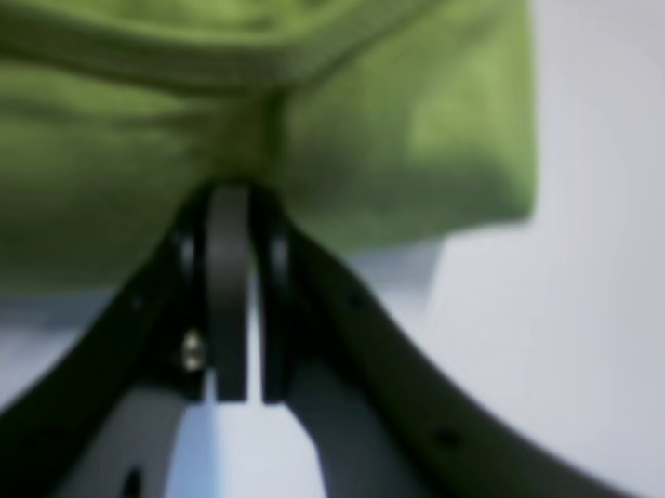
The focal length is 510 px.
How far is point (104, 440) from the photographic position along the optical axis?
0.181 ft

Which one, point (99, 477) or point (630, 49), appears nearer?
point (99, 477)

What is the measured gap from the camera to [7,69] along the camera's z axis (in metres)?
0.108

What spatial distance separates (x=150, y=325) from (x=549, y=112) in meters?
0.154

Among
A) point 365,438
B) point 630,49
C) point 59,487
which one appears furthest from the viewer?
point 630,49

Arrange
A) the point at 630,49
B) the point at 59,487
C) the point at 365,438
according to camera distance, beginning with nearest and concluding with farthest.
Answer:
the point at 59,487 < the point at 365,438 < the point at 630,49

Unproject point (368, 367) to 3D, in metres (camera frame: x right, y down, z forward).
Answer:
(0.005, 0.016, 0.070)

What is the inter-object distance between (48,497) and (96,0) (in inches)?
4.17

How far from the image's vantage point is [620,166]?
0.194m

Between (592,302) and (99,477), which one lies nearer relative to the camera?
(99,477)

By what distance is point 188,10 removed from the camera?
0.112 m

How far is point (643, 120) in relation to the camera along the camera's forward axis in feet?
0.639

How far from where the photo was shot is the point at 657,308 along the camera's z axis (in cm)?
20.8

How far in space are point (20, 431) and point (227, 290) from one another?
0.149ft

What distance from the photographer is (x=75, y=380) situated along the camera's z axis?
0.202 feet

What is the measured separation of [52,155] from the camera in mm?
112

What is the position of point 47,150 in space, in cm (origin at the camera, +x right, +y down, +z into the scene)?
(-6.7, -2.4, 11.1)

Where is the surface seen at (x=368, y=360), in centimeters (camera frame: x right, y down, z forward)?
(0.5, 1.5, 7.1)

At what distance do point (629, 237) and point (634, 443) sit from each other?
0.266 feet

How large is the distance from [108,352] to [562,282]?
165 millimetres

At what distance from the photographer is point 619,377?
20.6 cm

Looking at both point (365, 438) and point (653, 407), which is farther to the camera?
point (653, 407)

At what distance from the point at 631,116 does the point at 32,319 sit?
205 millimetres
